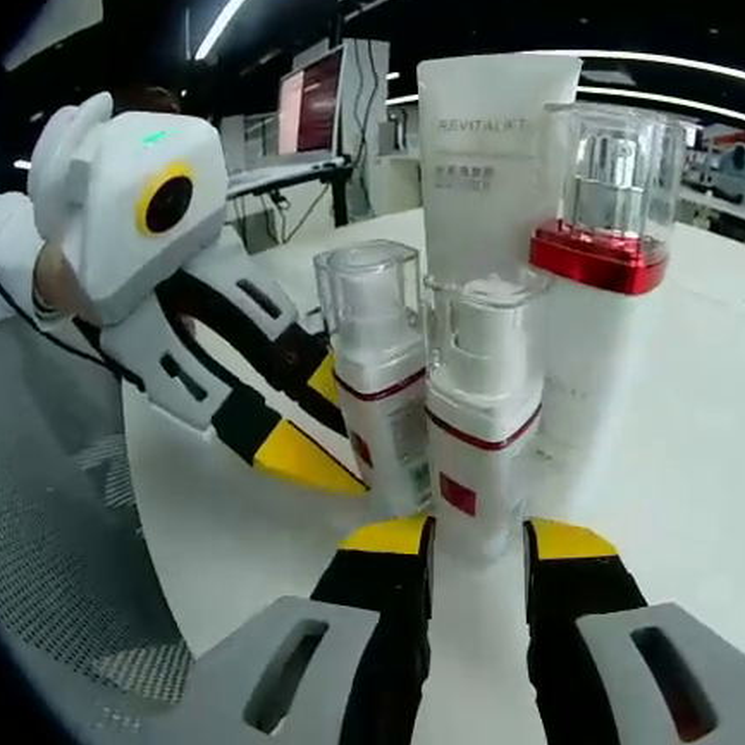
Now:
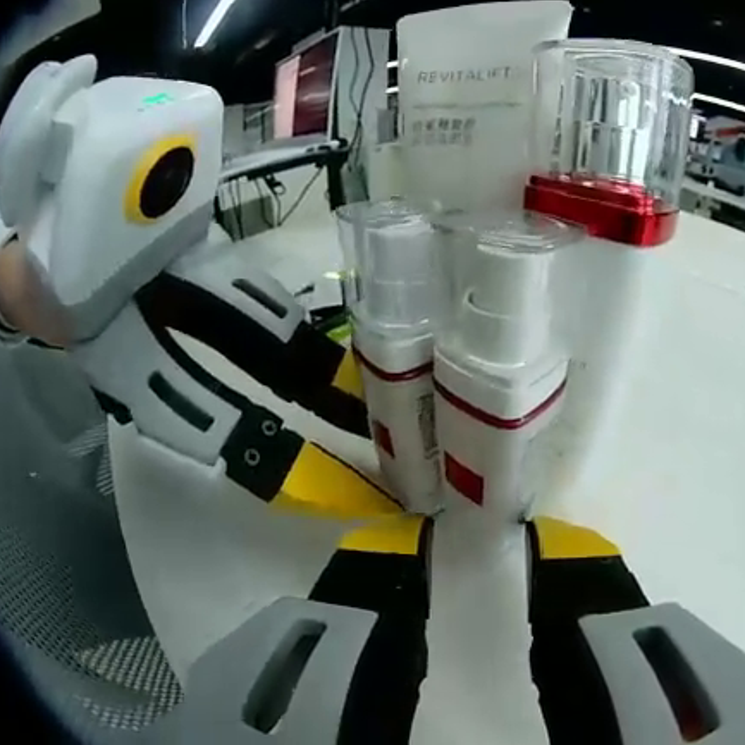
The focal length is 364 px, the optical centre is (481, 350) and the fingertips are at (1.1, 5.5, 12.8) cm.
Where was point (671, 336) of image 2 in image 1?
[671, 353]
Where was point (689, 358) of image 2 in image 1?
[687, 374]
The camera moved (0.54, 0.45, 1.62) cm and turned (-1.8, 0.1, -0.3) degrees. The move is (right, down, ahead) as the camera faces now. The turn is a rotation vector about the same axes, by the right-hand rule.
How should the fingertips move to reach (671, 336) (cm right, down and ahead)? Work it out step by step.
Same point in image 1: (671, 353)
Lens distortion: too large to triangulate
Depth by eye ≈ 28.0 cm
Right of the camera ≈ 16.2 cm
Down from the camera ≈ -1.2 cm
From the fingertips = (right, down, depth) - fingertips = (16.2, -1.2, 28.0) - (1.1, 5.5, 12.8) = (15.1, -6.7, 15.2) cm
Between the fingers? no
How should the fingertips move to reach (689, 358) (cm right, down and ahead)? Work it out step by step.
Same point in image 1: (687, 374)
Lens distortion: too large to triangulate
Depth by eye ≈ 25.4 cm
Right of the camera ≈ 16.4 cm
Down from the camera ≈ 0.7 cm
From the fingertips = (right, down, depth) - fingertips = (16.4, 0.7, 25.4) - (1.1, 5.5, 12.8) = (15.3, -4.8, 12.6) cm
Between the fingers? no
